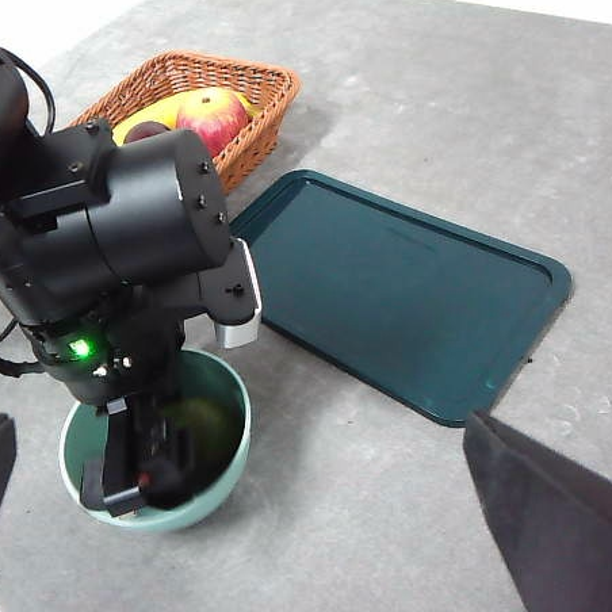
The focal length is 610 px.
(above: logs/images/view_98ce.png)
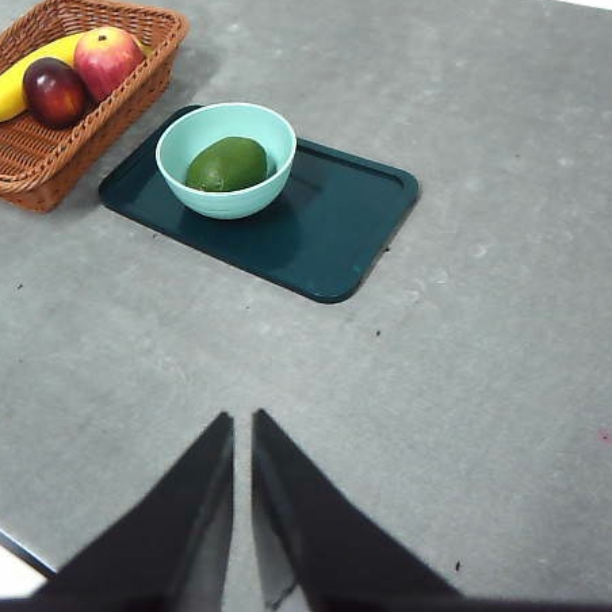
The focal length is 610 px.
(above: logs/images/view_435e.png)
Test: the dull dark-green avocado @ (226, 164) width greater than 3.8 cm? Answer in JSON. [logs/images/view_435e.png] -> {"value": true}
